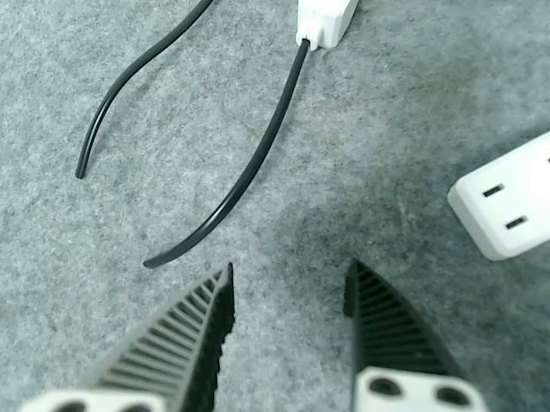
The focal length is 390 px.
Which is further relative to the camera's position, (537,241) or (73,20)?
(73,20)

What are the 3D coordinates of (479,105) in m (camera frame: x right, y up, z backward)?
(0.080, 0.040, -0.152)

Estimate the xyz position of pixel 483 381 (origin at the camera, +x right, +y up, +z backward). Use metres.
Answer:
(0.072, -0.060, -0.133)

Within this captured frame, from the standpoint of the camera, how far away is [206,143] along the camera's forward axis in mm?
180

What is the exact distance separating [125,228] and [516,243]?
15.8cm

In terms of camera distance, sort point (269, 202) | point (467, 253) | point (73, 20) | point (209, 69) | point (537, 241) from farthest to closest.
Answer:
point (73, 20)
point (209, 69)
point (269, 202)
point (467, 253)
point (537, 241)

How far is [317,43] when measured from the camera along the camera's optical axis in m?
0.160

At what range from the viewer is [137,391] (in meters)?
0.077

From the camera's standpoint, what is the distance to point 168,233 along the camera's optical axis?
177 mm

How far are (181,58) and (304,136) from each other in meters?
0.079

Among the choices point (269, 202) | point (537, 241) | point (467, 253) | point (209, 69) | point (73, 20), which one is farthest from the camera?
point (73, 20)

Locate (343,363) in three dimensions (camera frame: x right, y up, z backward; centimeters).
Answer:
(2.6, -5.9, -14.6)

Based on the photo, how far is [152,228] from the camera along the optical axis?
0.179 meters

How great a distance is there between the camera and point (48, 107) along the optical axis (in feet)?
0.698

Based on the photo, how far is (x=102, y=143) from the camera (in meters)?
0.197

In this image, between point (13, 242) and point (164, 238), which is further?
point (13, 242)

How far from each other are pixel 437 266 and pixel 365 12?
114 millimetres

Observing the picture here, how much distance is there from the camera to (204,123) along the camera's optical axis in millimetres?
183

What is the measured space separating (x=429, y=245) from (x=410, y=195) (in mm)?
20

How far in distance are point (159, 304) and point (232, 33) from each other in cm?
13.3

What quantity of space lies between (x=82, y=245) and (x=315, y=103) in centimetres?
12.9

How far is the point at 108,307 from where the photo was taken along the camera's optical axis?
17.8 cm
